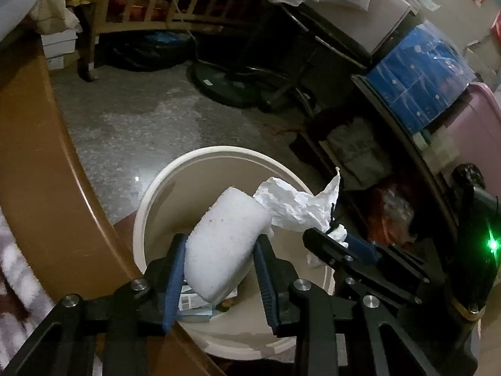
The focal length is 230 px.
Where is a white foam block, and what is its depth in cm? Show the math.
Position in the image: (220, 243)
Edges: (193, 288), (256, 201)
Size in the image = √((256 − 193)² + (288 − 201)²) = 107 px
True size ≈ 5.3 cm
Distance = focal length × true size ÷ size in the image = 230 × 5.3 ÷ 107 = 11.4 cm
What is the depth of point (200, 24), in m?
0.82
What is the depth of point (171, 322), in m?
0.07
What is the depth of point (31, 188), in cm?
11.3
